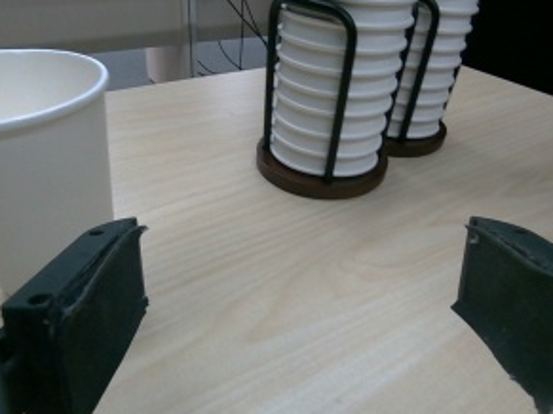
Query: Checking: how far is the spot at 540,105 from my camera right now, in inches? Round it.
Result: About 19 inches.
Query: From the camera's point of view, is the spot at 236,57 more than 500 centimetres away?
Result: Nope.
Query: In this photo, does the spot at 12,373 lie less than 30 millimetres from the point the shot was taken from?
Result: Nope.
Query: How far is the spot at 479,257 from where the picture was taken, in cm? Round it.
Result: About 9 centimetres.
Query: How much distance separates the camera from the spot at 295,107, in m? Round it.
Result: About 0.28 metres.
